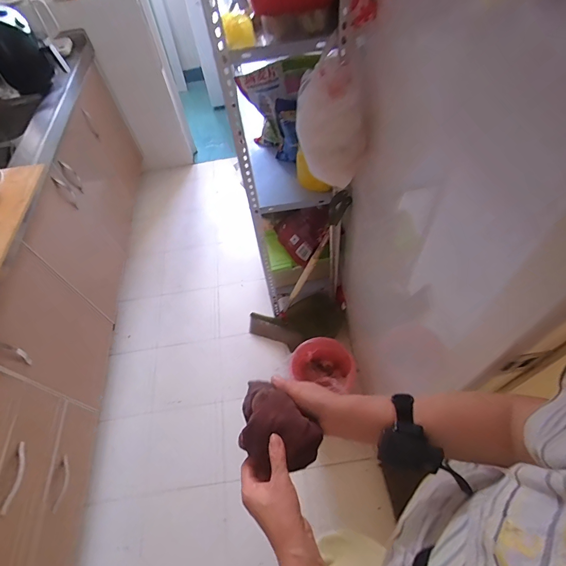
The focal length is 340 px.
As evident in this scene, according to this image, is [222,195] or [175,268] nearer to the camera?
[175,268]

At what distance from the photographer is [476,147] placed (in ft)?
2.812

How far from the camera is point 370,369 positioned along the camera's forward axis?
61.81 inches

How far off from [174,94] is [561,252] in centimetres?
258.4

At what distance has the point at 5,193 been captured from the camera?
44.20 inches

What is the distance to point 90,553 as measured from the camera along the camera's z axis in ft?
3.976

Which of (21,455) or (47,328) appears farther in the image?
(47,328)

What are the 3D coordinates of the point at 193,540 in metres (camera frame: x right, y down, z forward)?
(-0.340, 0.982, 1.314)

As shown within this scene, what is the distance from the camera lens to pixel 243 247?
82.80 inches

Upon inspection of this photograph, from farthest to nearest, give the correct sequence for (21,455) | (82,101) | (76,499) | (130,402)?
(82,101) → (130,402) → (76,499) → (21,455)

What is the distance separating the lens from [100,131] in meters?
1.939

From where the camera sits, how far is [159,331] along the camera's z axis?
1791mm

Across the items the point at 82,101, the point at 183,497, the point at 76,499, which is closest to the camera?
the point at 76,499

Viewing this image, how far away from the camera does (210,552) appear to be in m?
1.299

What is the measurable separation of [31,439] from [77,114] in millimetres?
1501

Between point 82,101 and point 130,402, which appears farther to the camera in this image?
point 82,101

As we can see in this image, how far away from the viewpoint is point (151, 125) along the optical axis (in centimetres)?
239.3

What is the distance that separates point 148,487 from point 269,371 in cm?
65.5

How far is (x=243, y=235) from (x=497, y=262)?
1.404 m

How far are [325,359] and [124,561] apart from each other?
102.3 centimetres

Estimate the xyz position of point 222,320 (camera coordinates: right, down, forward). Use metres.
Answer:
(-0.323, 0.197, 1.825)

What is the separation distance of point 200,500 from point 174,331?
779mm

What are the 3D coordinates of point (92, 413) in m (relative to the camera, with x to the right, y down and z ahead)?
(-0.753, 0.515, 1.361)
